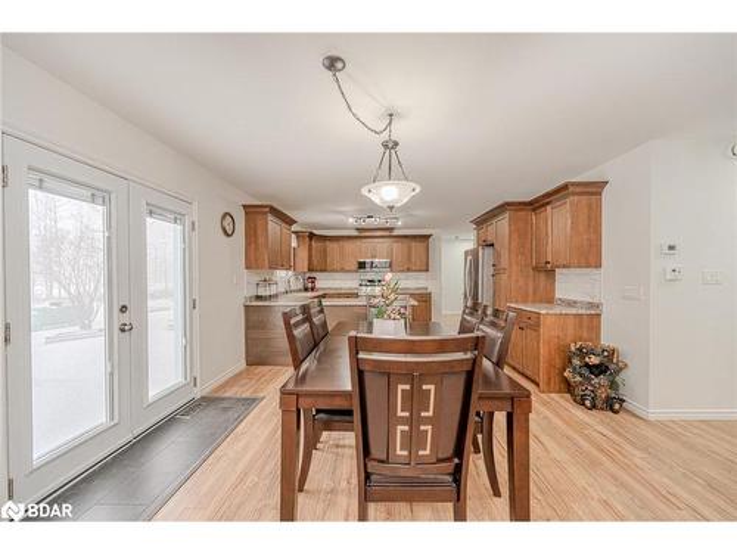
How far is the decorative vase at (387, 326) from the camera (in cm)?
249.6
